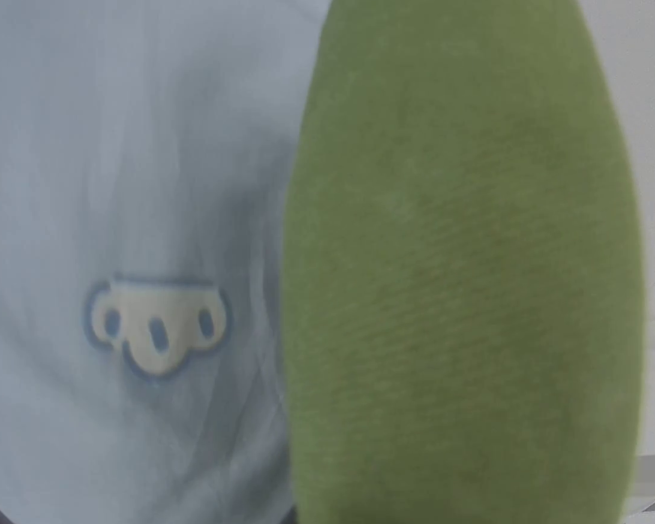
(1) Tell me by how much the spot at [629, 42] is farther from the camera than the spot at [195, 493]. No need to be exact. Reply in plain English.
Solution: The front-to-back separation from the spot at [195, 493] back to the spot at [629, 42] is 0.34 metres.
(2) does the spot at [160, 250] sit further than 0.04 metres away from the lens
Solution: yep
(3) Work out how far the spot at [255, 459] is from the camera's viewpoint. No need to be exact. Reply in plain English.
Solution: In this image, the depth of the spot at [255, 459] is roughly 0.13 metres.
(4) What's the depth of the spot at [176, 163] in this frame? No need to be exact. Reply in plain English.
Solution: Measured from the camera, the spot at [176, 163] is 0.11 metres away.
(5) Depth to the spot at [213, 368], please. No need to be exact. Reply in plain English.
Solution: The distance between the camera and the spot at [213, 368] comes out to 0.12 metres.
